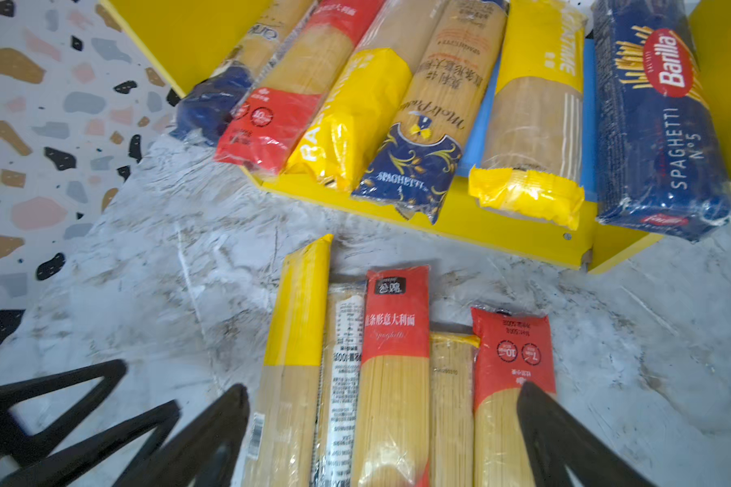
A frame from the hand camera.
Suppose the yellow PASTATIME pack at (545, 33) was accidentally set down in the dark blue Barilla pack at (662, 176)'s spot. To return it, should it go right or left in this view? Format: JSON

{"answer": "left"}

Pushing the yellow PASTATIME pack at (545, 33) in a straight line until it touches the dark blue Barilla pack at (662, 176): which way does the yellow PASTATIME pack at (545, 33) travel in the camera's view, left or right? Format: JSON

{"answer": "right"}

If a point cloud filter discards everything beyond a cutoff distance, which of the yellow PASTATIME pack at (545, 33) or the dark blue Barilla pack at (662, 176) could survive while the other is cut? Format: JSON

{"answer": "the dark blue Barilla pack"}

